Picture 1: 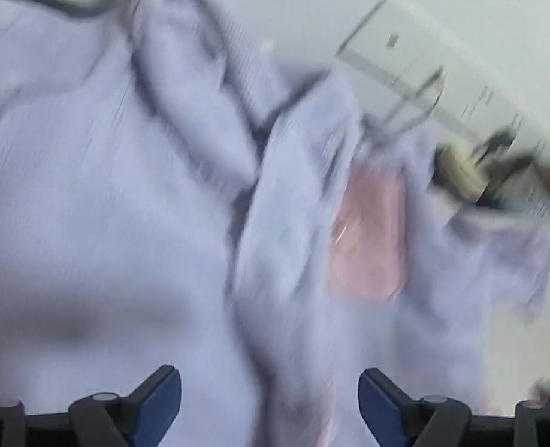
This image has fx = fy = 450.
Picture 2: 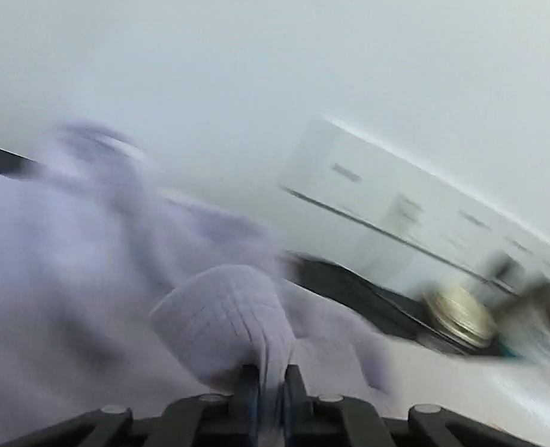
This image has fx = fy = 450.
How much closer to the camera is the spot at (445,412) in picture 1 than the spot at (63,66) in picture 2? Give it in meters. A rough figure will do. 0.30 m
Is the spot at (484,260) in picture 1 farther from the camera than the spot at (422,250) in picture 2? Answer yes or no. no
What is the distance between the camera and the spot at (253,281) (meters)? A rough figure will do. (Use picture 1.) 0.29 m
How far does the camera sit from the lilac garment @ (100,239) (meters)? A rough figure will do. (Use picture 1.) 0.25 m
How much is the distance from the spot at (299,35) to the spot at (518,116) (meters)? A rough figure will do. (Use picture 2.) 0.24 m
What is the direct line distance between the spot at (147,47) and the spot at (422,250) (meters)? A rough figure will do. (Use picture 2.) 0.38 m
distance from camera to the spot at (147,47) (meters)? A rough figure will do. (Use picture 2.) 0.38 m
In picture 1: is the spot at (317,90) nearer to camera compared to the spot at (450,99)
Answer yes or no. yes
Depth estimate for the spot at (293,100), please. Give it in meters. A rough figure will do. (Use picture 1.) 0.41 m
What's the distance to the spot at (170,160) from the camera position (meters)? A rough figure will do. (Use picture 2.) 0.45 m
